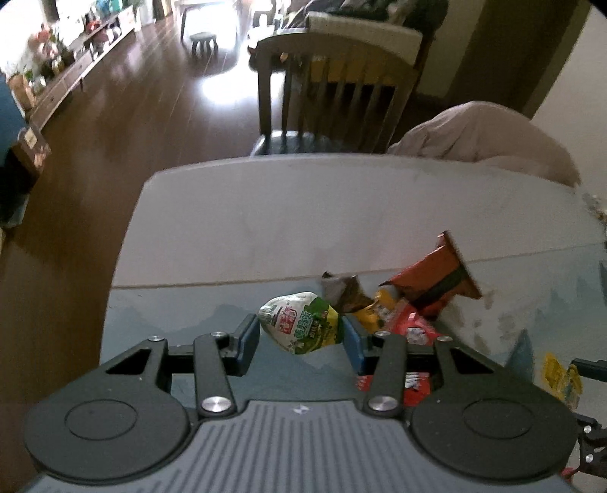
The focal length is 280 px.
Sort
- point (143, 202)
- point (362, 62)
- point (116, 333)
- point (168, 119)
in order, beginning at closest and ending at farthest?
point (116, 333), point (143, 202), point (362, 62), point (168, 119)

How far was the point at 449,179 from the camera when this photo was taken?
1.316 ft

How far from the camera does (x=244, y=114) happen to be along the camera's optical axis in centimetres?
156.6

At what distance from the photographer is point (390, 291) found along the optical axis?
0.295 metres

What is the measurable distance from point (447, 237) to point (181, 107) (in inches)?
73.62

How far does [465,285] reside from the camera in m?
0.266

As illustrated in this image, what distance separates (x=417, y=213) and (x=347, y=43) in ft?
1.781

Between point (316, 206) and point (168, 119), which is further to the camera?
point (168, 119)

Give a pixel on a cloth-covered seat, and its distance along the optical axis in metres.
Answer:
[482,140], 0.565 metres

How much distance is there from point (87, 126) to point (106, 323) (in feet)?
6.716

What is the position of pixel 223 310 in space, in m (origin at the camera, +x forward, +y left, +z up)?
(0.286, 0.080, -0.057)

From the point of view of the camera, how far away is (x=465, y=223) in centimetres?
36.6

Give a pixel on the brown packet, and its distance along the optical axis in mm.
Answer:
(341,290), 270 mm

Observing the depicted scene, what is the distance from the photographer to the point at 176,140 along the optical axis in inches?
56.23

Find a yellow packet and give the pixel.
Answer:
(379, 309)

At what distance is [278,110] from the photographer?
155.6 centimetres

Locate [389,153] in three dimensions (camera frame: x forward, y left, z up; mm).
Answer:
(820, -276, 318)

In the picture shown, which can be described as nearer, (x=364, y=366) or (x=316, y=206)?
(x=364, y=366)

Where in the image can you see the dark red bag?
(436, 280)

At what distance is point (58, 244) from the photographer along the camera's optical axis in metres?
1.070

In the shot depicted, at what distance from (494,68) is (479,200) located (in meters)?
2.084

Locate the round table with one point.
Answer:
(303, 220)
